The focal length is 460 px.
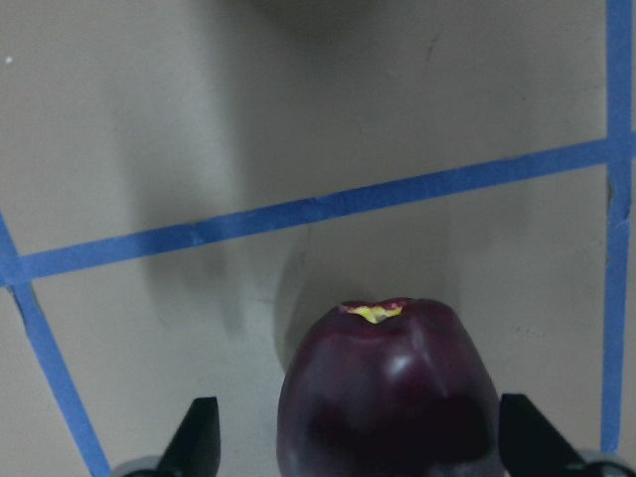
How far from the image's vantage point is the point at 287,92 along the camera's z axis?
0.163 meters

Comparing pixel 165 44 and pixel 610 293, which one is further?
pixel 610 293

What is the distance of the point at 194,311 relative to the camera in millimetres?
186

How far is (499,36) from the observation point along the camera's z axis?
0.164m

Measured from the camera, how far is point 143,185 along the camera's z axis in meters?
0.168

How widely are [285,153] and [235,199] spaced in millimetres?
26

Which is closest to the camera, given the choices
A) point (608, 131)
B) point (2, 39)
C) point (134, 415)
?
point (2, 39)

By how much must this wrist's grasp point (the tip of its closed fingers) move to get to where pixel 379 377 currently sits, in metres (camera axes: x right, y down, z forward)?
(0.006, -0.013, -0.011)

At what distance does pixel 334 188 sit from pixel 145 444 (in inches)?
5.54

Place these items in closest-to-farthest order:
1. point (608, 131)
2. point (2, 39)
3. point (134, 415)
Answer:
point (2, 39) → point (608, 131) → point (134, 415)

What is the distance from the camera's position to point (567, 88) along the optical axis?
0.172m

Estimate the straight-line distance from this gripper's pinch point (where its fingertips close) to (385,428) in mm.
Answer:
15

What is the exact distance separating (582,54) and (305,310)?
0.143 meters

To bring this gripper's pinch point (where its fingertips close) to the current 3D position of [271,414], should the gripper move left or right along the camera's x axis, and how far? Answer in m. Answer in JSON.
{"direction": "left", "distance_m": 0.034}

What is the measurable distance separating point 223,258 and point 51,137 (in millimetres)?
73

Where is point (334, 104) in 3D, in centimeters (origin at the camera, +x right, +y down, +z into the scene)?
(0.5, -4.9, 16.6)

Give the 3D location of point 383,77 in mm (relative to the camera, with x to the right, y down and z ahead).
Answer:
(22, -58, 164)

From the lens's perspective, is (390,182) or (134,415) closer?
(390,182)

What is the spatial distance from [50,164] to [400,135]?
4.97 inches

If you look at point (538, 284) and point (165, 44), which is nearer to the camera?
point (165, 44)

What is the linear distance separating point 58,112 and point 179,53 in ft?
0.153

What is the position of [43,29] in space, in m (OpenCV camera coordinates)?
(-0.090, -0.069, 0.149)

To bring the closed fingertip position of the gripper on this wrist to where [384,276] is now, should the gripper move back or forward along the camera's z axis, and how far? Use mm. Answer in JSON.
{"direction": "forward", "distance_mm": 29}

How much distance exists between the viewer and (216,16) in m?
0.153

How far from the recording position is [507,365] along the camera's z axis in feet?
0.686

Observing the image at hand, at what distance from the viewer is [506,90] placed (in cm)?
17.0

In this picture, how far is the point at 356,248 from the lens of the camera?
0.604ft
